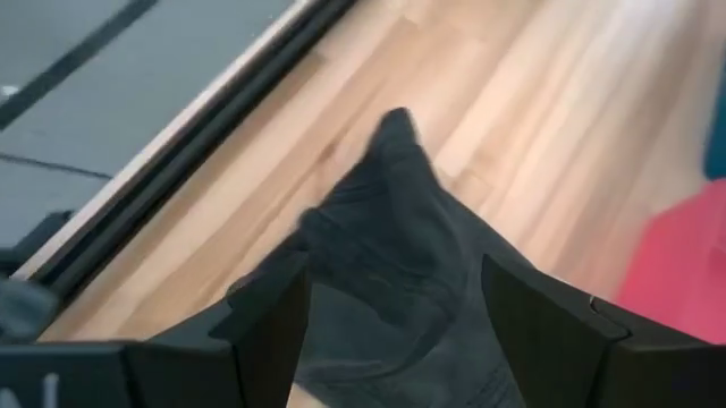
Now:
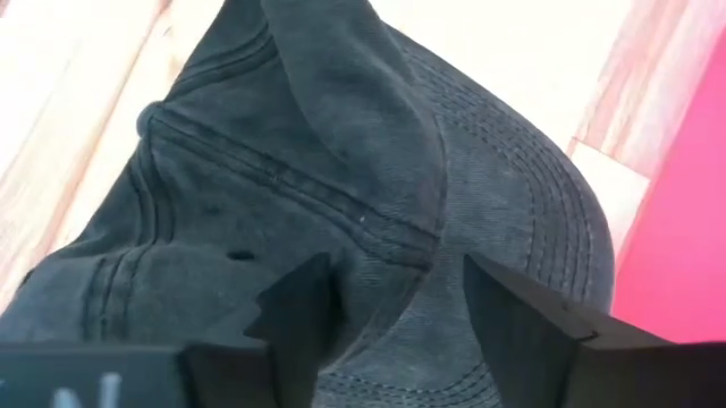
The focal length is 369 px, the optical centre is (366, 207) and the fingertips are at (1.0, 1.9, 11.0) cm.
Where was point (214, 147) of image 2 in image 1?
[338, 238]
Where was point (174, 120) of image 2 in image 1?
[320, 219]
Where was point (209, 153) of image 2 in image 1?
[335, 240]
